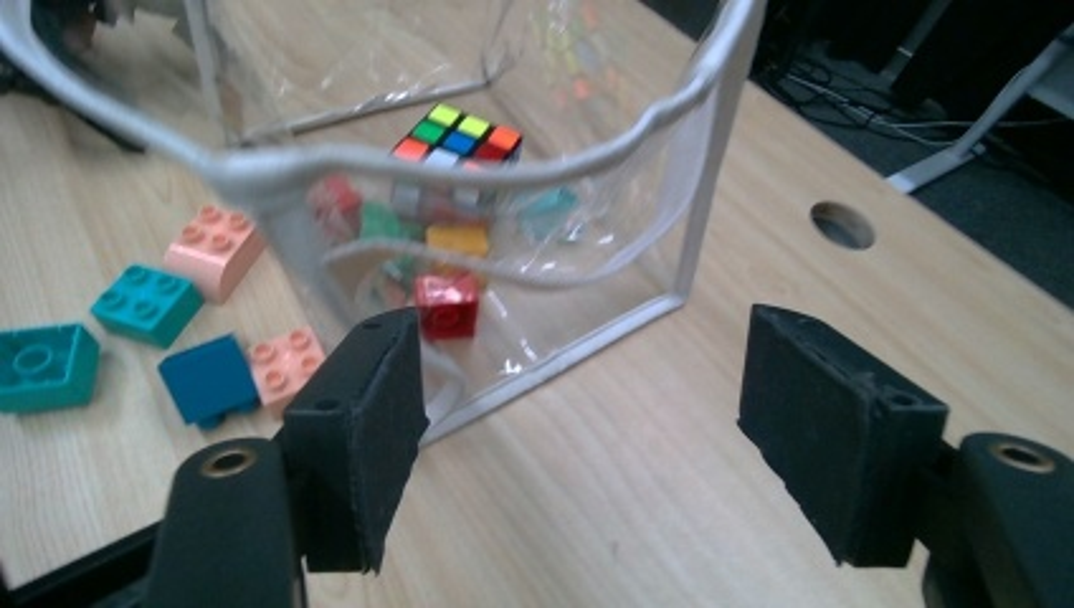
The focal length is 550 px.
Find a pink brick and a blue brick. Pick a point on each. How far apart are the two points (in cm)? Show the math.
Pink brick: at (214, 252), depth ≈ 28.1 cm
Blue brick: at (148, 307), depth ≈ 25.7 cm
Offset across the image ≈ 3.3 cm
Depth offset = 28.1 − 25.7 = 2.4 cm
Distance = √(offset across the image² + depth offset²) = √(3.3² + 2.4²) = 4.1 cm
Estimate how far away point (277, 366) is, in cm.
25.0
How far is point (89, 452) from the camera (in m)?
0.235
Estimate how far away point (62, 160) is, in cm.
32.6
